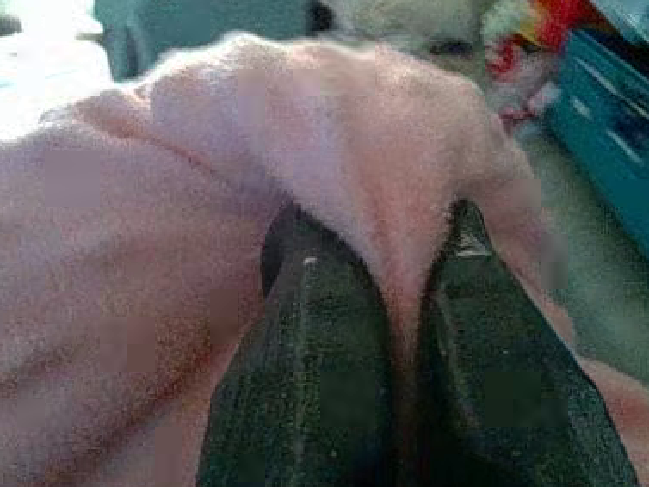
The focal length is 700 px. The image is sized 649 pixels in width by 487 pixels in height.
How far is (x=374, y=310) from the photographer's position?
0.069 metres

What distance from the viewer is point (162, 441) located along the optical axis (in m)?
0.091

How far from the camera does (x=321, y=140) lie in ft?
0.281

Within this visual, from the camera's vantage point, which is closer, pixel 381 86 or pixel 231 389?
pixel 231 389

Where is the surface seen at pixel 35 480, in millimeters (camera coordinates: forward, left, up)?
(87, 35, -28)

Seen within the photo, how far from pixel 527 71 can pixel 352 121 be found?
3.784 feet

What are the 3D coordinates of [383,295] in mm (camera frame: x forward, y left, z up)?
(73, -6, -5)

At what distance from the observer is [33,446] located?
0.087 metres

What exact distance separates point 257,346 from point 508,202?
0.057m

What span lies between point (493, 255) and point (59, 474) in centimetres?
5.8

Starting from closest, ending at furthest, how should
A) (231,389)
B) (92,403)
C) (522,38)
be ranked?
(231,389) < (92,403) < (522,38)

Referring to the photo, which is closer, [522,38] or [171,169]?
[171,169]

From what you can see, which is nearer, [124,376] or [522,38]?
[124,376]

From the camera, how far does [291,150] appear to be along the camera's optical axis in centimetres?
8.9

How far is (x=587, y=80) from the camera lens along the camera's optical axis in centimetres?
96.3

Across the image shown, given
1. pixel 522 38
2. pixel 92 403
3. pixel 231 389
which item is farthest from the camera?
pixel 522 38

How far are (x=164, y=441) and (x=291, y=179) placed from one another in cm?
3.7

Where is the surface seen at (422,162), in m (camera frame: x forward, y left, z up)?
(0.084, -0.012, 0.010)

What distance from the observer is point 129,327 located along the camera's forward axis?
97 millimetres

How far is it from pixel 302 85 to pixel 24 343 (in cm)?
5.0

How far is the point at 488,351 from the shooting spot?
2.58 inches

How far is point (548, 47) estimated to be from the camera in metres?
1.120

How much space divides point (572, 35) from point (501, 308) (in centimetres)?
106.5
